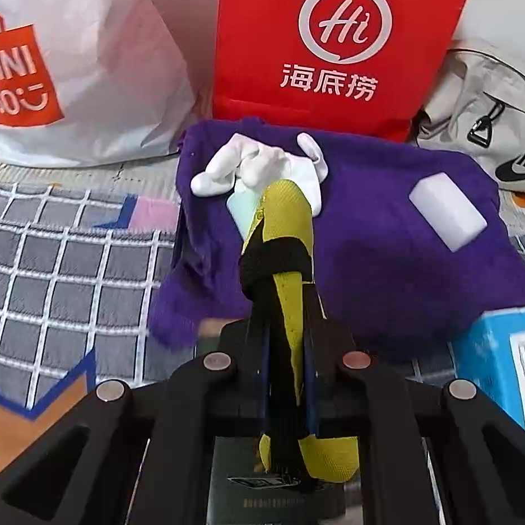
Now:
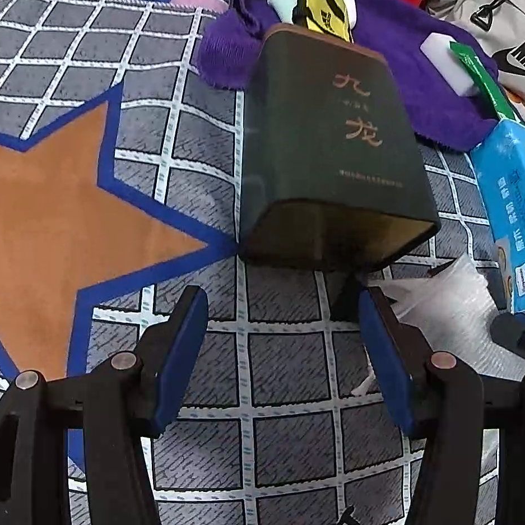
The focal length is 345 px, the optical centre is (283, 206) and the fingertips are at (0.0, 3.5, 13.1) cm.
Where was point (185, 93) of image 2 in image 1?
[145, 368]
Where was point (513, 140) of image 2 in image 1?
[491, 343]
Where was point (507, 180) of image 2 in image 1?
[482, 382]
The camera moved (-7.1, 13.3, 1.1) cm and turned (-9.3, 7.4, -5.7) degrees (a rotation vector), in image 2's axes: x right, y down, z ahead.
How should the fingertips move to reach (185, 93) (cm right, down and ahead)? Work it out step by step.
Same point in image 1: (145, 368)
Lens distortion: too large to triangulate
Estimated depth ≈ 19.6 cm
Right of the camera ≈ -6.0 cm
Down from the camera ≈ -6.9 cm
Offset = (right, down, depth) - fingertips = (-6.0, -6.9, 19.6) - (0.0, 3.5, 13.1) = (-6.0, -10.4, 6.5) cm
Between the fingers? no
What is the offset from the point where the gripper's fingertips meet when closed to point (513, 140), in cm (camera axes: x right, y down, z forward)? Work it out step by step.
Same point in image 1: (491, 343)
Lens distortion: too large to triangulate
Estimated depth ≈ 23.5 cm
Right of the camera ≈ 19.0 cm
Down from the camera ≈ -5.5 cm
Offset = (right, down, depth) - fingertips = (19.0, -5.5, 23.5) - (0.0, 3.5, 13.1) = (19.0, -9.0, 10.4) cm
Between the fingers? no
